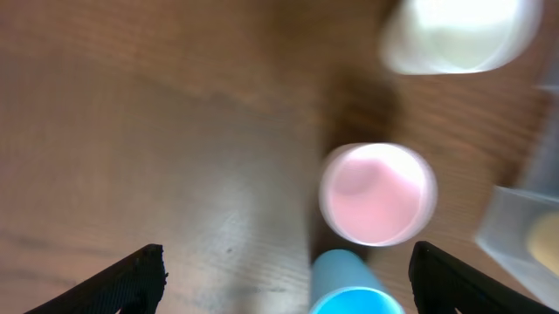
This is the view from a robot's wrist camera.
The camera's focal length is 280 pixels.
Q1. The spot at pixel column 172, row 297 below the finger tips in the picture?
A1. Yes.

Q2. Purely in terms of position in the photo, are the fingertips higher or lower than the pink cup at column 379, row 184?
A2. Lower.

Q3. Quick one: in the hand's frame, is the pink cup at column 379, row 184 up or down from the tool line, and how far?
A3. Down: 68 mm.

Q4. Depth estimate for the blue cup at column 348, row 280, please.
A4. About 229 mm.

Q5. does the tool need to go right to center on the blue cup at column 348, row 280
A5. Yes.

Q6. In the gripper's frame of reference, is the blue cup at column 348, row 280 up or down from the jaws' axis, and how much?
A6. Down: 118 mm.

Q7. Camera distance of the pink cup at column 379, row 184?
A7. About 266 mm.

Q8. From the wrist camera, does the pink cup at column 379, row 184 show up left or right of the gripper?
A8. Right.

